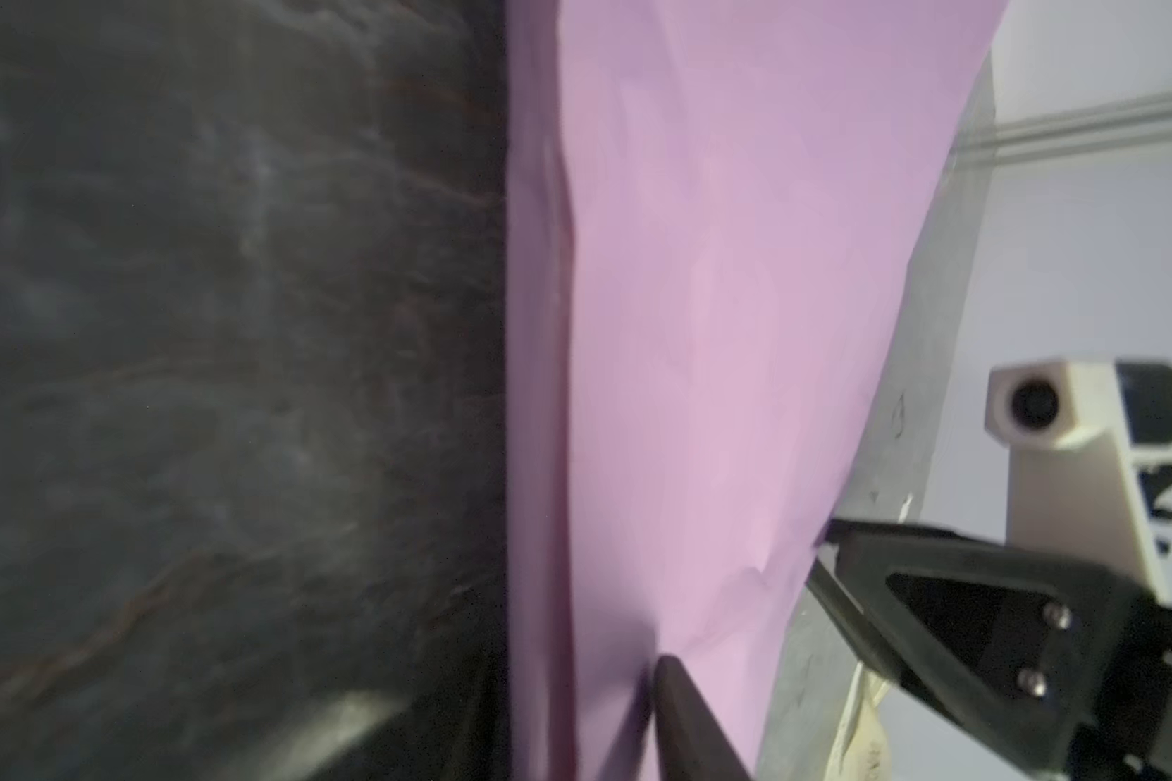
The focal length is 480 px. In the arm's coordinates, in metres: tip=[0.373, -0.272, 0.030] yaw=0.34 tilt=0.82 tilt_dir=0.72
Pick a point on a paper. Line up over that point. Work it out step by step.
Paper: pixel (803, 180)
Going straight down, the gripper lands at: (558, 690)
Offset right in the image ~ 0.052 m
Offset up in the image ~ 0.094 m
Image right, in the arm's axes = (cos(yaw), sin(yaw)) = (cos(0.34), sin(0.34)) = (0.943, 0.333)
Image up, in the arm's axes = (-sin(yaw), cos(yaw)) = (-0.333, 0.943)
Move = offset right * image right + offset up * image up = 0.052 * (0.943, 0.333) + 0.094 * (-0.333, 0.943) = (0.018, 0.106) m
Target = tip + move = (0.373, -0.272) + (0.018, 0.106) = (0.391, -0.166) m
Length of the move = sqrt(0.018**2 + 0.106**2) = 0.108 m
Lined up before the move (within 0.02 m)? 0.108 >= 0.02, so no
